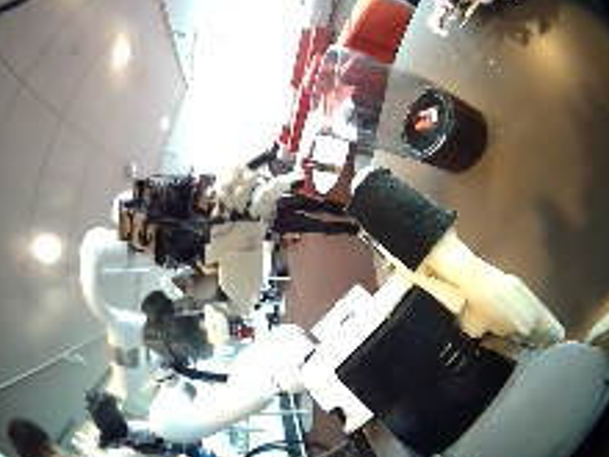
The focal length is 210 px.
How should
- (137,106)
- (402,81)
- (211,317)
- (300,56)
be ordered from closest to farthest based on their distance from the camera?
(211,317) < (402,81) < (137,106) < (300,56)

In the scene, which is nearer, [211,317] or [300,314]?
[211,317]

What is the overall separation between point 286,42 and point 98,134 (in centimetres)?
443.1

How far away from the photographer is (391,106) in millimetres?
219

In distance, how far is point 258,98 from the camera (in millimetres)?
4397

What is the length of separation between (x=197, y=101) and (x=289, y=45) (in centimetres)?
257.2

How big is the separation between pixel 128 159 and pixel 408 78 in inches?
129.80

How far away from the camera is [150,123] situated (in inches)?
97.70

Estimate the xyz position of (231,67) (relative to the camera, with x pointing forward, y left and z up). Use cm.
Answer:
(374.4, 159.2, 367.9)

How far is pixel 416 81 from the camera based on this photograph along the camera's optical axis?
220 millimetres

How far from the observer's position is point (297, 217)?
1765mm

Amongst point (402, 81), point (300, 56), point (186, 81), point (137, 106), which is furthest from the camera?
point (300, 56)

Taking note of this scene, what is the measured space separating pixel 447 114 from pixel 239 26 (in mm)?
5405

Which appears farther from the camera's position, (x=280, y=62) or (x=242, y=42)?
(x=280, y=62)

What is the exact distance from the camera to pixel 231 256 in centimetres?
19.4

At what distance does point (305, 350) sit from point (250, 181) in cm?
35.2

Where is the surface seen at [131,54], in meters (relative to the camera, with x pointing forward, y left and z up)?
(1.482, 2.129, 2.185)

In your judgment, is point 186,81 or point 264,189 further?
point 186,81

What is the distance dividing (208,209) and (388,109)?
9.09 inches

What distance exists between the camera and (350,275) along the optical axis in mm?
2281

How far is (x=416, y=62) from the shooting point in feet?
1.234

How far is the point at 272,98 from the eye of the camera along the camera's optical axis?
448.1cm

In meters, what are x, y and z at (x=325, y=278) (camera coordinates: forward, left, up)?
(2.918, -0.296, -0.695)
